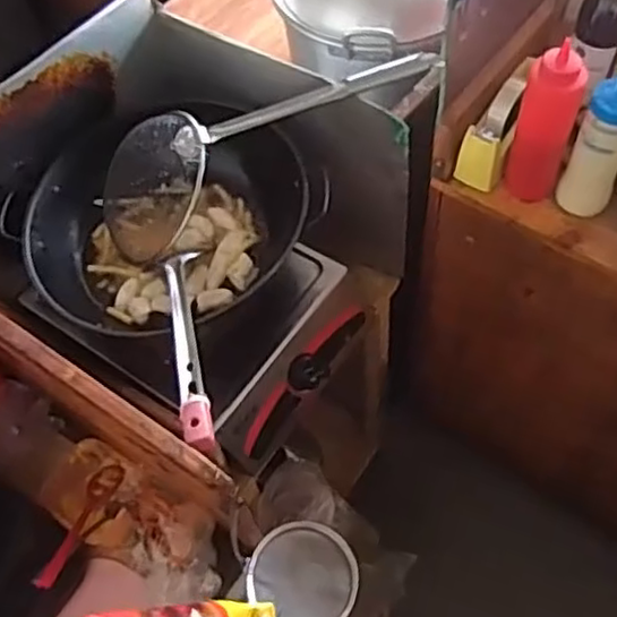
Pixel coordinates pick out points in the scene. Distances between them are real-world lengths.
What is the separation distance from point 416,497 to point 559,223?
2.742 feet

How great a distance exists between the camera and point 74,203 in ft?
3.12

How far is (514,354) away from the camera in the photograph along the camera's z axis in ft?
4.00

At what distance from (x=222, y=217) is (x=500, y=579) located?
1069mm

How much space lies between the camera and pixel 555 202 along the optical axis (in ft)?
3.17

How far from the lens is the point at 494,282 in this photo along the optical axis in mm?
1105

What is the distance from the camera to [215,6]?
1366mm

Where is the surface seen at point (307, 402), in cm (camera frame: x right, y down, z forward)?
(-0.2, 18.3, 144.4)

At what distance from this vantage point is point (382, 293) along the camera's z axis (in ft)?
3.53

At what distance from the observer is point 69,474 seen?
858 millimetres

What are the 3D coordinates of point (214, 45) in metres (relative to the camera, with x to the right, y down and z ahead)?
(-0.137, -0.384, 1.106)

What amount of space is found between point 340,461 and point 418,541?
283 millimetres

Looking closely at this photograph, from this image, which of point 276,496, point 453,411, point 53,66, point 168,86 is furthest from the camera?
point 453,411

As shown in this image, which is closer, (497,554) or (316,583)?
(316,583)

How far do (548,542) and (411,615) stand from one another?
34.7cm

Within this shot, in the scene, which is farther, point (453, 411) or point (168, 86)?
point (453, 411)

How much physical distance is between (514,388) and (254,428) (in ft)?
1.96

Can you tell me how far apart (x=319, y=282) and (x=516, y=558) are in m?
0.93

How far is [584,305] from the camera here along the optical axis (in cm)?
101.5

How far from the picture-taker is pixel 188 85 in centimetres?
115.3

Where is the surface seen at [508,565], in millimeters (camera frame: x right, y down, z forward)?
(428, 549, 1565)

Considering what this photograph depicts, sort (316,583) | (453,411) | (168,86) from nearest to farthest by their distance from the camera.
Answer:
1. (316,583)
2. (168,86)
3. (453,411)

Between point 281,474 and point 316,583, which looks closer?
point 316,583
